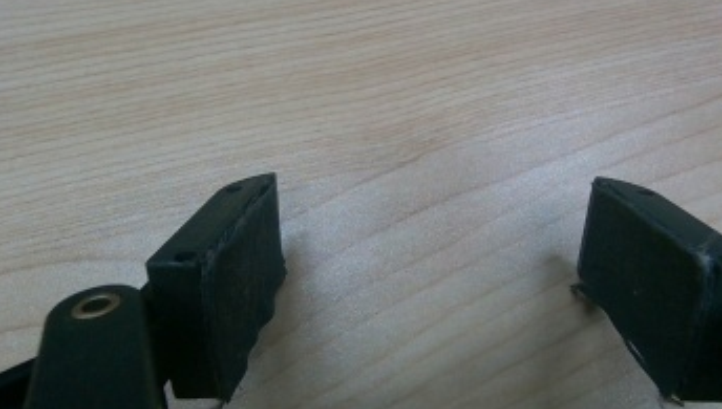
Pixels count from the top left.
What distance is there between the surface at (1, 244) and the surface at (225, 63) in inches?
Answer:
2.8 in.
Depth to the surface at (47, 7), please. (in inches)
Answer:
5.8 in.
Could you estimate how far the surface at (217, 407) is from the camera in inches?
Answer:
3.6 in.
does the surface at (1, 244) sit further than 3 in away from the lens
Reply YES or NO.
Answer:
YES.
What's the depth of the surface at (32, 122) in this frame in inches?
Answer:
4.9 in.
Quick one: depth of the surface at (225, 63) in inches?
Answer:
5.2 in.
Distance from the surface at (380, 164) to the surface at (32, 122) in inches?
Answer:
3.7 in.
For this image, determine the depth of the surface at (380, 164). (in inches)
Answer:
4.5 in.
